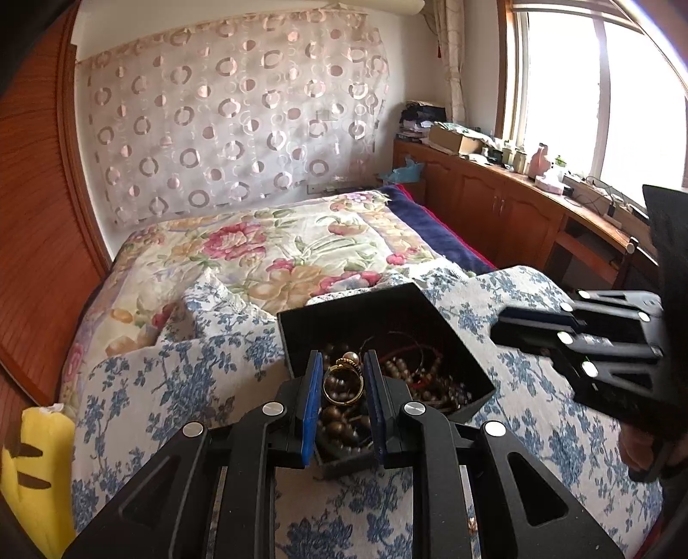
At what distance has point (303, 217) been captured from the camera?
3.727ft

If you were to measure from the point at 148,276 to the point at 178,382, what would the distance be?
2.580 ft

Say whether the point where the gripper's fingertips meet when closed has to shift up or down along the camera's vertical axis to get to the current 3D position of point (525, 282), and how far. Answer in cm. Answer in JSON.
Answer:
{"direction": "up", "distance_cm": 5.0}

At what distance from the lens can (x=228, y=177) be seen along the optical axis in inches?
65.15

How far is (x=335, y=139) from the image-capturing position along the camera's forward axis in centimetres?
175.7

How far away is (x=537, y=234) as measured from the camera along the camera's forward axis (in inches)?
41.16

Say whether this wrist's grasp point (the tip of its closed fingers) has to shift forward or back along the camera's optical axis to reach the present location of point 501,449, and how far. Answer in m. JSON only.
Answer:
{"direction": "back", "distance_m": 0.077}

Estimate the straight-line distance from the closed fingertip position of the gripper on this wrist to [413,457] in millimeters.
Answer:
71

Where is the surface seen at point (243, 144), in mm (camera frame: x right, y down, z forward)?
(-700, -1040, 1550)

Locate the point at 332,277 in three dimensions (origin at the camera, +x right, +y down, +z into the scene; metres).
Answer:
(-0.034, -0.044, 0.786)

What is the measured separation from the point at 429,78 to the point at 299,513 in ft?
8.458

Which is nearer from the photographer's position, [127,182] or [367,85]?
[127,182]

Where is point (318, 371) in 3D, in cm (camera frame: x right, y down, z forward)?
(-1.0, 3.2, 10.3)

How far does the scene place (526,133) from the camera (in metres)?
1.287

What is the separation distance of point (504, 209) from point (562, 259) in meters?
0.441

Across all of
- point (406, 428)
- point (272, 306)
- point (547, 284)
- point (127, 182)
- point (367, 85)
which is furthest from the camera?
point (367, 85)

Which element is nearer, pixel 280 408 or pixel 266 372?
pixel 280 408

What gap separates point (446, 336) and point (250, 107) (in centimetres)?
190.6

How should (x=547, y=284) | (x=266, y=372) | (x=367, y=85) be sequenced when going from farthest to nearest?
(x=367, y=85)
(x=547, y=284)
(x=266, y=372)

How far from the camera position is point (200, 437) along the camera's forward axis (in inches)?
2.37

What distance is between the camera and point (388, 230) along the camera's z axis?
105.2 cm

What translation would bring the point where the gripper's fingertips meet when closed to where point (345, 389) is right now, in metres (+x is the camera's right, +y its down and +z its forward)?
(0.002, 0.040, 0.066)

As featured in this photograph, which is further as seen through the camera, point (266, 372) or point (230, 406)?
point (266, 372)

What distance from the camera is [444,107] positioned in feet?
5.237

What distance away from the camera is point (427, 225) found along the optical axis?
1090 mm

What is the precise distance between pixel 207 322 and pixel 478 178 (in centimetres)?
152.5

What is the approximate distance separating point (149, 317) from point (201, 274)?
22.9 cm
